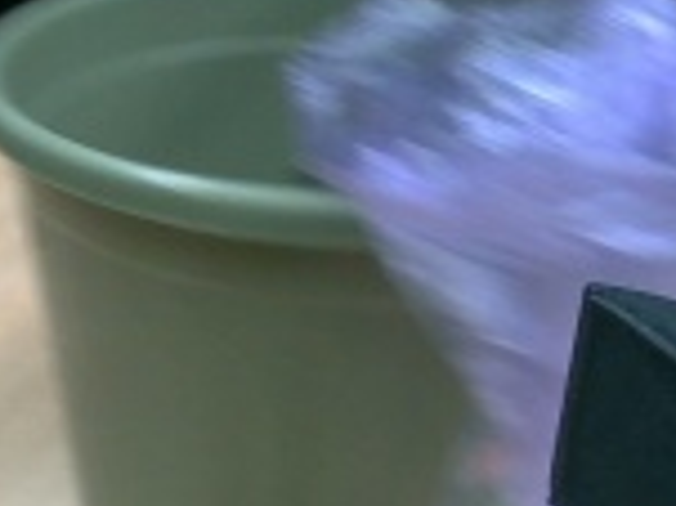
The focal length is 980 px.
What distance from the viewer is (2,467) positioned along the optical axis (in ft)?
1.334

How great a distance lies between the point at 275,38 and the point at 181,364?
7.26 inches

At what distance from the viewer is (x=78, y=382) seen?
0.297 meters

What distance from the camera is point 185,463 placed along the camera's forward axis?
0.920 feet

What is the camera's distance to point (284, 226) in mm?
217

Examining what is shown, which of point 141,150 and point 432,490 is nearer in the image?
point 432,490

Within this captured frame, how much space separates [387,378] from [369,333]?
0.016 metres

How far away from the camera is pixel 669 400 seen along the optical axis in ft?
0.304

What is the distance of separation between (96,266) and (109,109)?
0.419 ft

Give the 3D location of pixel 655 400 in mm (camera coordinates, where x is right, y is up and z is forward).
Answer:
(28, -13, 94)

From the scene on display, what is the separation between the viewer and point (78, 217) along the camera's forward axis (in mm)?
249

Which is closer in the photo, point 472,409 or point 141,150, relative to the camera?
point 472,409

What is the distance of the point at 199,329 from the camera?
0.250 m

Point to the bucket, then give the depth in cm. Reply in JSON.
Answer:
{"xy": [226, 373], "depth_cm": 25.6}

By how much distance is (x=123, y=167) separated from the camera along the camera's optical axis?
0.223m

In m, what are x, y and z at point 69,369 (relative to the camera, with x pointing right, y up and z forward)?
(-0.085, -0.037, 0.300)

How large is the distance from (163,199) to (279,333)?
0.159ft
